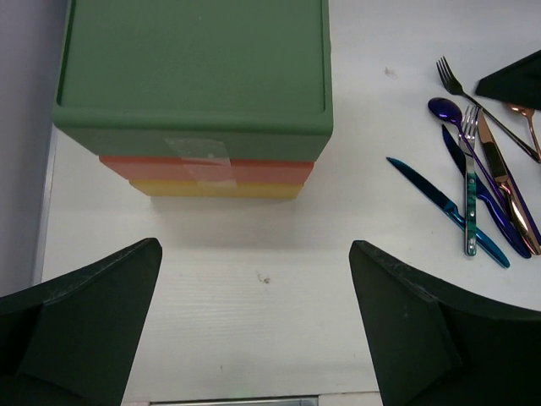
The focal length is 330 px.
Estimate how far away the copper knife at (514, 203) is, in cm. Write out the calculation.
Physical size ≈ 19.4 cm
Edge pixels: (477, 124), (538, 254)
Size in the image = √((538 − 477)² + (254 − 124)²) = 144 px
Depth = focal length × physical size / size in the image = 330 × 19.4 / 144 = 44.5 cm
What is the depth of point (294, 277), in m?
0.425
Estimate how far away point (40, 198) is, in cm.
47.0
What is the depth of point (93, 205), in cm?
43.7
